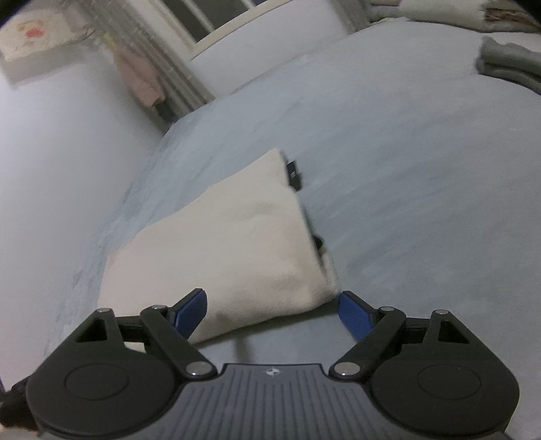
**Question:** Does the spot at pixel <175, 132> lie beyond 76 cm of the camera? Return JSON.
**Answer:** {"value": true}

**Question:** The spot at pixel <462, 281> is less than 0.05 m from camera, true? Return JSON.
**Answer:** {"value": false}

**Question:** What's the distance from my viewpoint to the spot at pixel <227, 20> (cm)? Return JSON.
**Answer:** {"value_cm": 170.0}

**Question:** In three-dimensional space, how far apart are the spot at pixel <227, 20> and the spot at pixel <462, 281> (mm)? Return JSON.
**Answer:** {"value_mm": 2617}

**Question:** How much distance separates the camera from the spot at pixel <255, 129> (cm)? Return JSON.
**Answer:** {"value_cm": 49.5}

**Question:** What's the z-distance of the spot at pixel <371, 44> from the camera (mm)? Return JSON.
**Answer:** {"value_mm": 577}

